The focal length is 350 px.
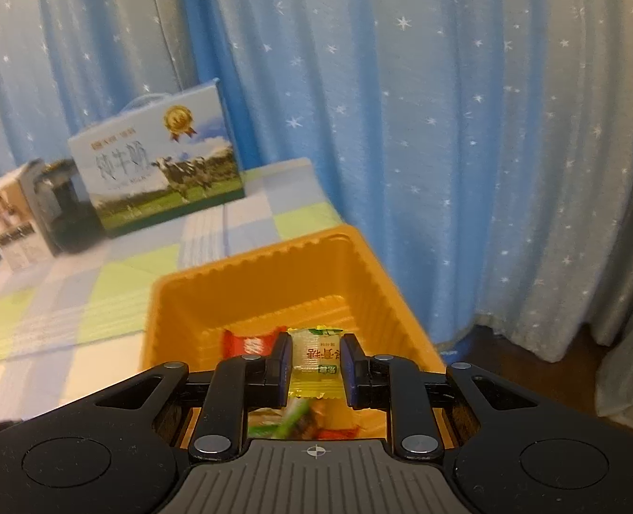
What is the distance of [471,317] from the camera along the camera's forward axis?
110.0 cm

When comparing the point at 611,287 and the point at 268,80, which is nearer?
the point at 268,80

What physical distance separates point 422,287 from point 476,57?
1.978ft

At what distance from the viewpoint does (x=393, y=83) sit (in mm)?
638

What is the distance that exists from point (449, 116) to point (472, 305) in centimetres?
64.5

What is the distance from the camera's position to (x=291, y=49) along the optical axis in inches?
24.34

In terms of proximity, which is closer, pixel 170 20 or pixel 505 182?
pixel 170 20

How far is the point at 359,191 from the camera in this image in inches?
30.96

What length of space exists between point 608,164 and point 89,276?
107.3 centimetres

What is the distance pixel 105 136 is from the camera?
1.567ft

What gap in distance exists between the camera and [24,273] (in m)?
0.530

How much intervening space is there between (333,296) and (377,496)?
325 millimetres

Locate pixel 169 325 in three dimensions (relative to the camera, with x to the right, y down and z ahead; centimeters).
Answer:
(-13.6, 6.4, 30.6)

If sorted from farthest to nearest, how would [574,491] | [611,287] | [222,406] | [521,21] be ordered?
[611,287] → [521,21] → [222,406] → [574,491]

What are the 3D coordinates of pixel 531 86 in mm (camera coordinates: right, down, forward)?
(484, -384, 623)

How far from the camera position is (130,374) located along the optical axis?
12.64 inches

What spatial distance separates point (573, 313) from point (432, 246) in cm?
51.5

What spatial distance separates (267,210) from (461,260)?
61.6 centimetres

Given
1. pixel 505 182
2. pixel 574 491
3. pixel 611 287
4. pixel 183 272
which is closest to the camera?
pixel 574 491

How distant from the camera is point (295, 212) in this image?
527 mm

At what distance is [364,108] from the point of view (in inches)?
26.56

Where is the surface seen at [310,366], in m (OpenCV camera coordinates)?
(-0.002, 0.040, 0.125)

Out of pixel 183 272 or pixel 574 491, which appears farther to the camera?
pixel 183 272
